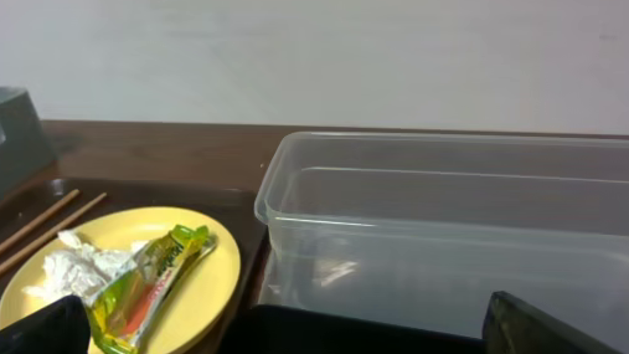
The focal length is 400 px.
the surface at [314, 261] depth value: 27.3 centimetres
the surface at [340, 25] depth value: 54.2 centimetres
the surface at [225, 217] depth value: 41.3 centimetres
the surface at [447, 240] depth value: 23.9 centimetres
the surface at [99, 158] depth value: 54.3 centimetres
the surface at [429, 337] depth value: 24.2 centimetres
